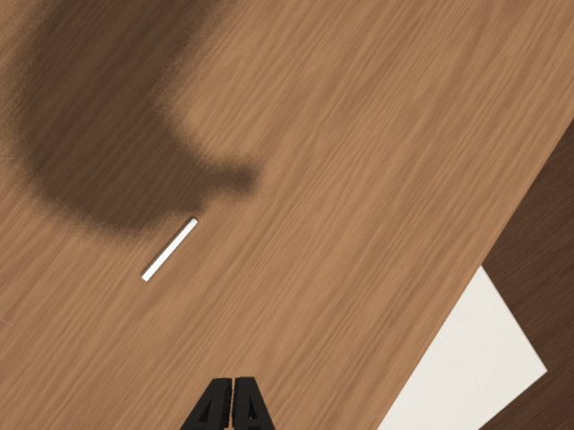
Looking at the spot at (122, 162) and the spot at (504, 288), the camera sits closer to the spot at (122, 162).
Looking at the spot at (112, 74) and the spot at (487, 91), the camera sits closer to the spot at (112, 74).
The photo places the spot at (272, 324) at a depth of 33.7 cm.
